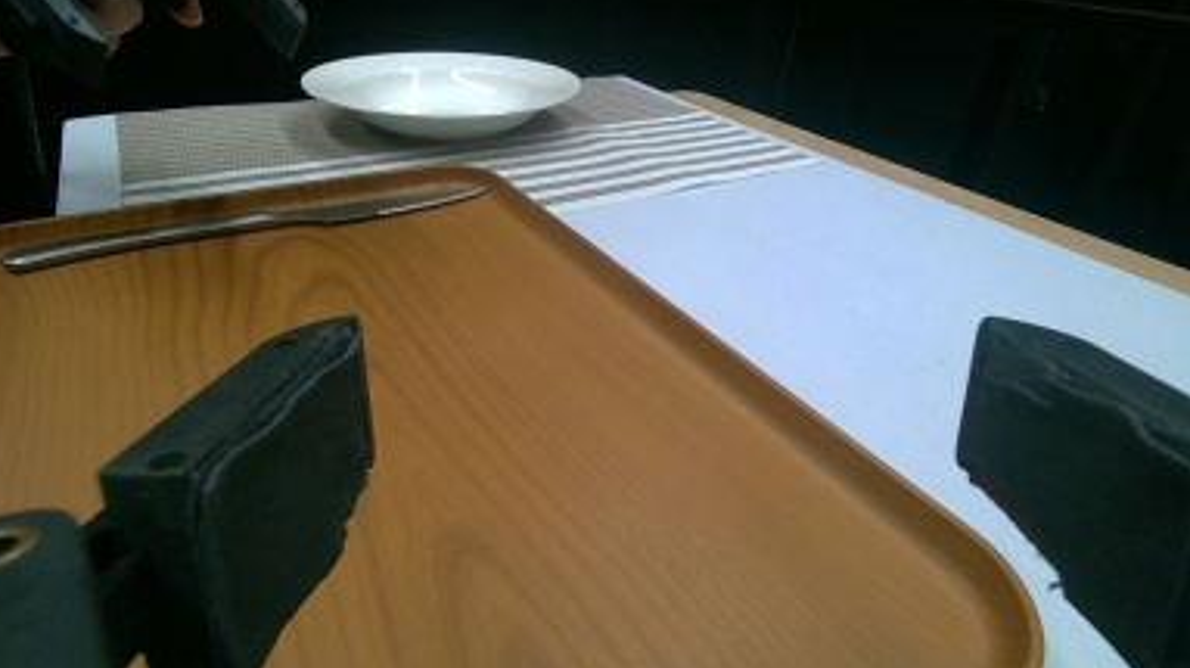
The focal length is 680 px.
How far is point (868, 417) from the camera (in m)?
0.26
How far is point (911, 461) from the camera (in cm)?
23.8
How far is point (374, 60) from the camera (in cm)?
58.1
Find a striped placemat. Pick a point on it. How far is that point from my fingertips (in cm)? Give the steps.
Where the fingertips would meet: at (661, 340), depth ≈ 11.2 cm
Striped placemat: at (626, 144), depth ≈ 53.1 cm
Forward = object depth - fingertip depth = 53.1 - 11.2 = 41.9 cm
Right of the fingertips ≈ 0.6 cm
Down from the fingertips ≈ -12.9 cm
Distance = √(forward² + right² + down²) = √(41.9² + 0.6² + (-12.9)²) = 43.8 cm
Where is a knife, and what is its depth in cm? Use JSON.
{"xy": [29, 259], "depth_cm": 30.7}
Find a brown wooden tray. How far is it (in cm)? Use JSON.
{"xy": [626, 520], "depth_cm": 20.1}
